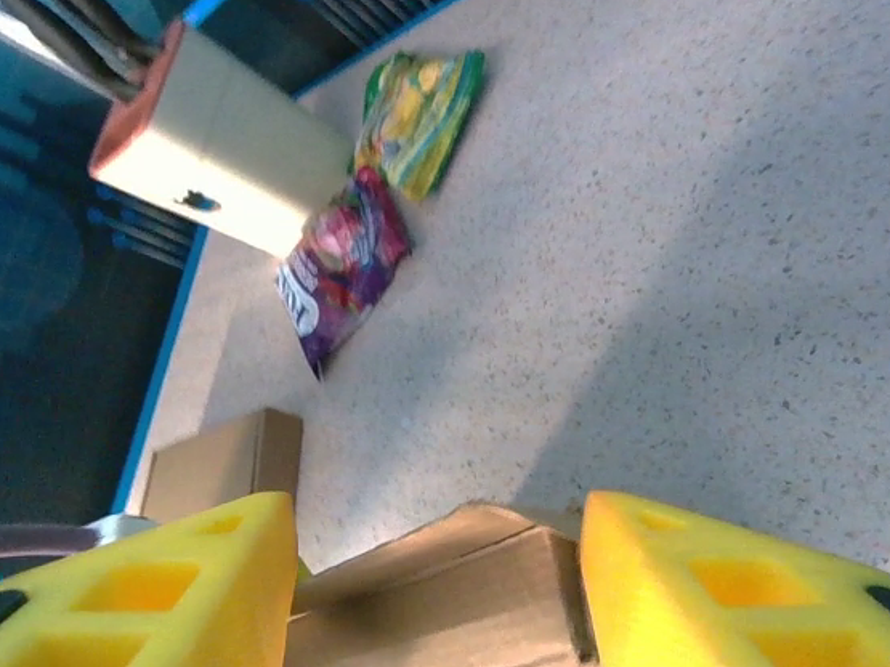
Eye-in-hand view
**Question:** Width of the knife block please.
A: 176mm
B: 341mm
**Answer:** A

**Question:** Report the longest visible dimension of the purple-pink snack bag.
A: 45mm
B: 139mm
C: 65mm
D: 95mm
**Answer:** B

**Question:** How far does the box @ 246,456 sit from the purple-pink snack bag @ 339,271?
A: 340mm
B: 170mm
**Answer:** B

**Question:** Depth reading at the knife block?
A: 530mm
B: 1159mm
**Answer:** A

